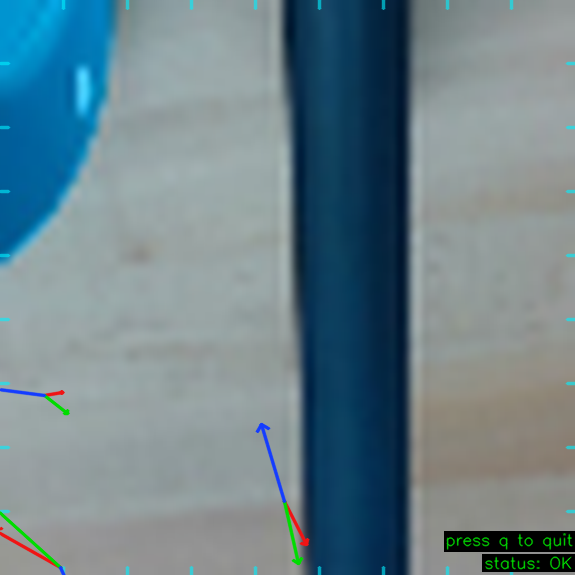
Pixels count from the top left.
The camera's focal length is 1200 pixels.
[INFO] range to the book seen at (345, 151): 17.5 cm
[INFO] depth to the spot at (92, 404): 36.9 cm
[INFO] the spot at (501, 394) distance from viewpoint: 36.2 cm
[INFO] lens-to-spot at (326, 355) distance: 19.1 cm
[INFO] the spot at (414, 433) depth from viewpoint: 36.9 cm
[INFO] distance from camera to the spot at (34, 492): 38.4 cm
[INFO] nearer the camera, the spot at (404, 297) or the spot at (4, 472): the spot at (404, 297)
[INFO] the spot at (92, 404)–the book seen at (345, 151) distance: 21.0 cm
